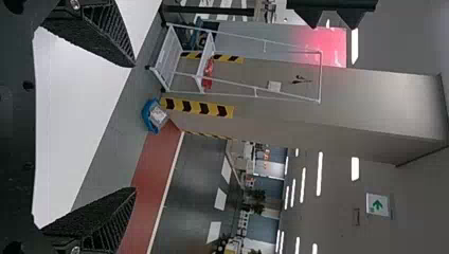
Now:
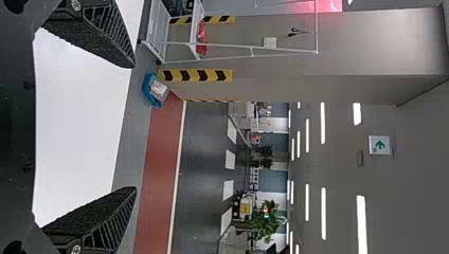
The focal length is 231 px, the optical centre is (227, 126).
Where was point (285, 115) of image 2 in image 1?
[282, 161]
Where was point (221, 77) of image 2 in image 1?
[222, 113]
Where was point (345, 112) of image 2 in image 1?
[343, 166]
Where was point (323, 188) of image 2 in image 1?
[314, 245]
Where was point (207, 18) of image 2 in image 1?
[216, 56]
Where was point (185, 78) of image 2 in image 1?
[187, 109]
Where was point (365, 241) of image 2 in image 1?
out of view
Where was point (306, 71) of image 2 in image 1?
[307, 118]
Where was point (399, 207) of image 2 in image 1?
out of view
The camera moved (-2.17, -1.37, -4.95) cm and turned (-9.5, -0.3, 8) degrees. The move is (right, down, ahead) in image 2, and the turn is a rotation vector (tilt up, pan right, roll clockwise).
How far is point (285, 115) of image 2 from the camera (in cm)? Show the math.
Match in image 1: (282, 161)
Lens distortion: small
With the camera's turn undone = (282, 161) rotated by (9.5, 0.3, -8) degrees = (284, 115)
Disparity in x = 284 − 285 = -1 px, too small to triangulate
Depth ≈ 1326.9 cm
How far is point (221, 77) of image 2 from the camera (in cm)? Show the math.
Match in image 1: (222, 113)
Lens distortion: small
With the camera's turn undone = (222, 113) rotated by (9.5, 0.3, -8) degrees = (219, 75)
Disparity in x = 219 − 221 = -2 px, too small to triangulate
Depth ≈ 234.0 cm
